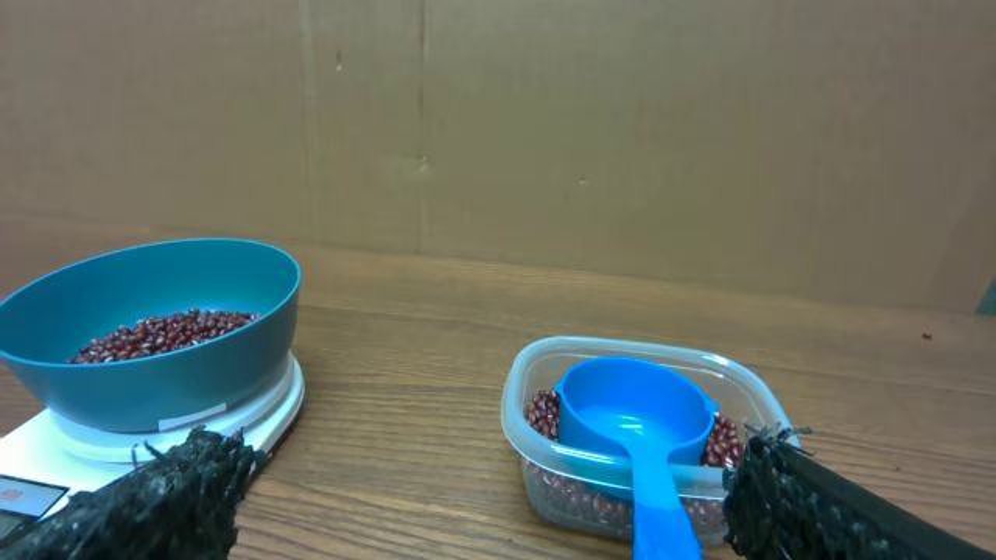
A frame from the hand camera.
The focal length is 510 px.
the scale at (64,458) forward distance from tips along the gripper's axis ... 15 cm
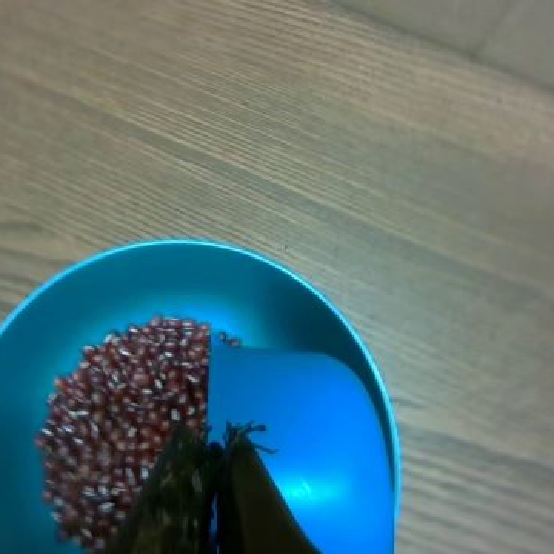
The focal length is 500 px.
the bright blue bowl at (211,282) forward distance from tips along the gripper's axis ... 14 cm
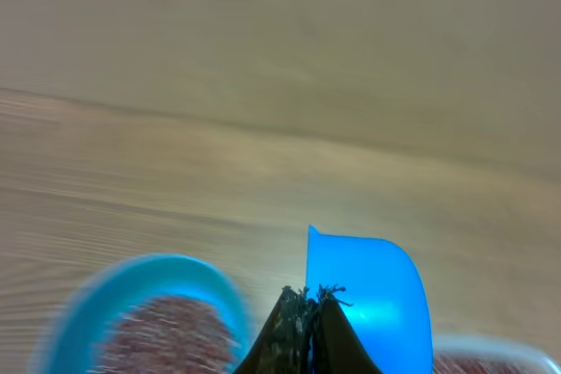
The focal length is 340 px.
the bright blue bowl at (151,275) forward distance from tips along the gripper's axis ... 19 cm
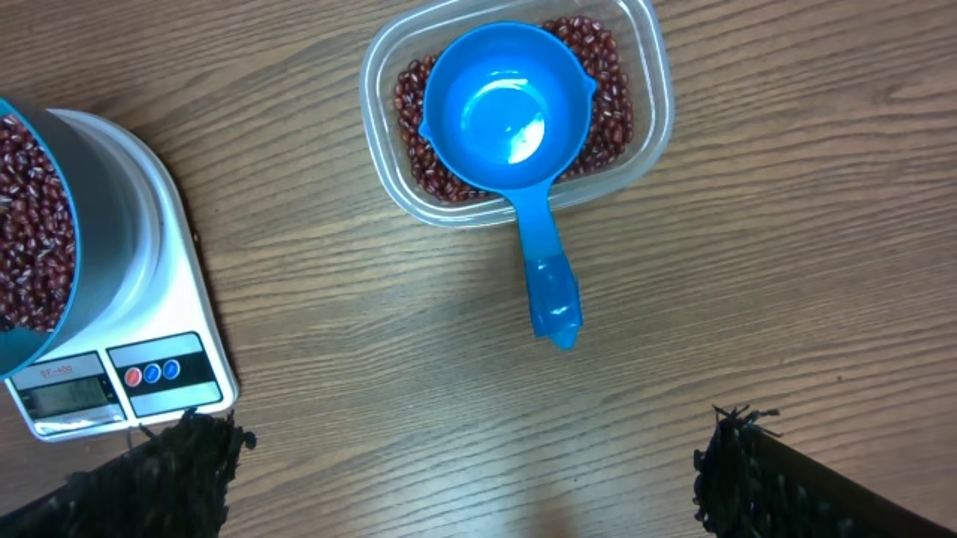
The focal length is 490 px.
the small blue scoop at (510,88) forward distance from tips along the gripper's axis ... 24 cm
